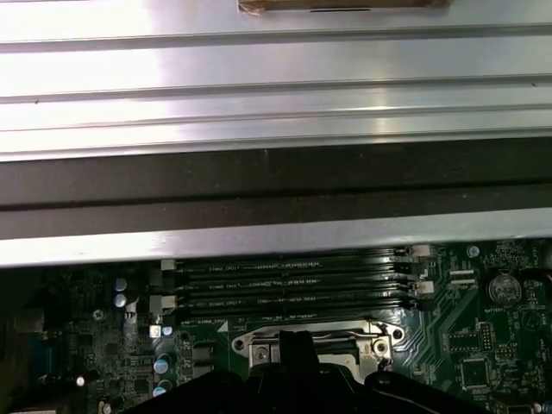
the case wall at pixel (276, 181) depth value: 2 in
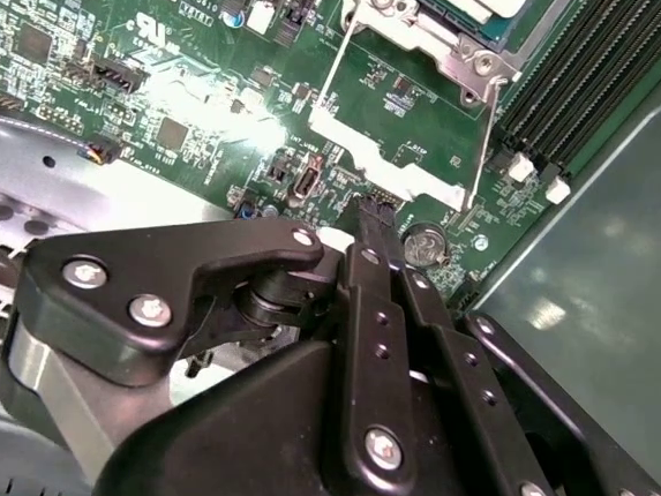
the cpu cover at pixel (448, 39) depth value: 7 in
